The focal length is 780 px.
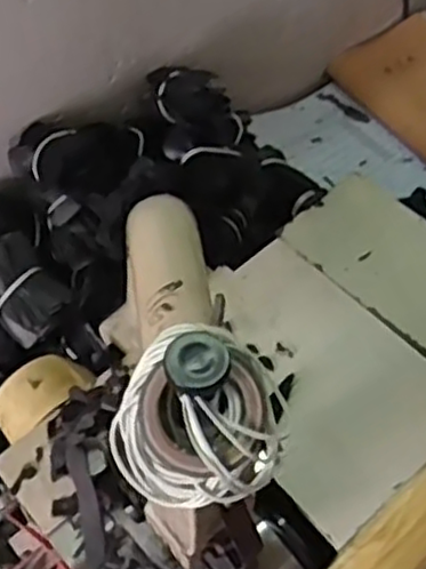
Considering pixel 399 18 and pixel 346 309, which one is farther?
pixel 399 18

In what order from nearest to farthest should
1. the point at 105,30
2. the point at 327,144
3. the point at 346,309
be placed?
the point at 346,309 < the point at 105,30 < the point at 327,144

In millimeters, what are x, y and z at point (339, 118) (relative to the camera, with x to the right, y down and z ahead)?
(134, -177, 820)

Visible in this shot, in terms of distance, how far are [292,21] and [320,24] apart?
0.050 meters

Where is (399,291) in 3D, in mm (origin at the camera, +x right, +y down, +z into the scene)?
(127, 4, 541)

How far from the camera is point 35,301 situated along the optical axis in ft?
1.856

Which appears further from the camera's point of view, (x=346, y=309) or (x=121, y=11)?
(x=121, y=11)

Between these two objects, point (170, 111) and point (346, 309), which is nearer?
point (346, 309)

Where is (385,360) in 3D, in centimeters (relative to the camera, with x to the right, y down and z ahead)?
(11.1, 4.8, 51.3)

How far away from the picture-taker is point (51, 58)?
0.574 metres

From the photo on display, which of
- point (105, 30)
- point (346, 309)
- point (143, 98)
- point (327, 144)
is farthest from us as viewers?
point (327, 144)

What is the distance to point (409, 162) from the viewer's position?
78.6 centimetres

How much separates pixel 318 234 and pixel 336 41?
0.351 meters

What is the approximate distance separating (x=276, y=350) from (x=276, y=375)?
0.017 m

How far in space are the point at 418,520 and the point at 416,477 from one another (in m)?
0.024

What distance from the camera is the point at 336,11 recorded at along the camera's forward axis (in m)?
0.785

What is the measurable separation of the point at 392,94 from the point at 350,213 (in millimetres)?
290

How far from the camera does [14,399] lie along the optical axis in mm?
497

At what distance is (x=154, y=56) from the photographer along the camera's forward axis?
643 millimetres

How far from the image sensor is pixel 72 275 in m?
0.606

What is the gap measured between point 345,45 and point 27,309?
484mm

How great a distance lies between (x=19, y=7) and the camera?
52.0 cm

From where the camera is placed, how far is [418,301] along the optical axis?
0.537 m
